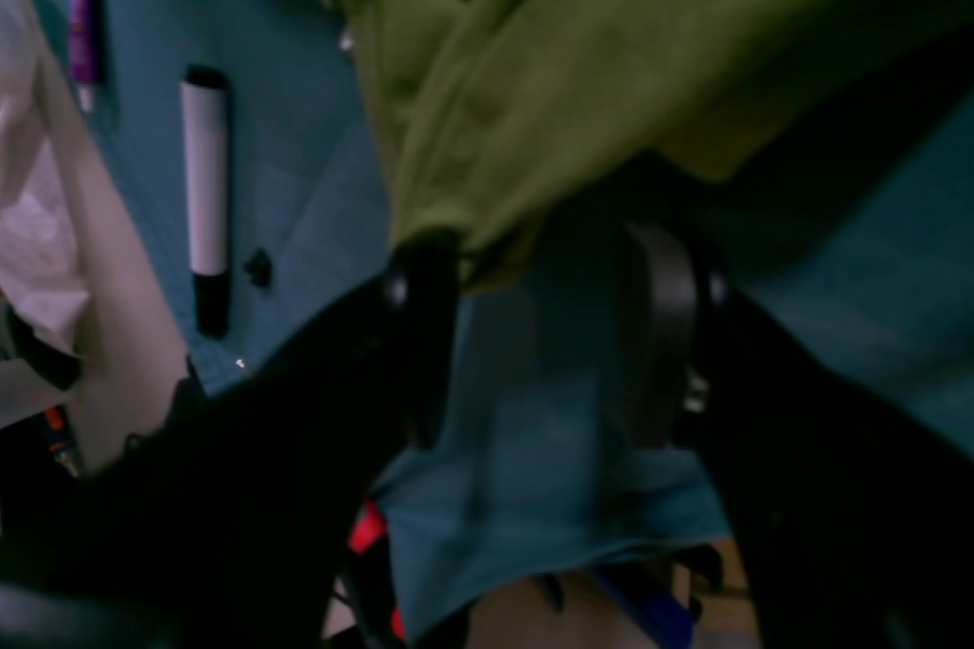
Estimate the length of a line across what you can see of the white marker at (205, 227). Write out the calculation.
Actual span ≈ 14.5 cm
Edge pixels: (205, 67), (206, 334)
Span in the image = √((206 − 205)² + (334 − 67)²) = 267 px
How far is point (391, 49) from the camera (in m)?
0.15
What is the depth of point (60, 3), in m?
0.32
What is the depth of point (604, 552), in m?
0.17
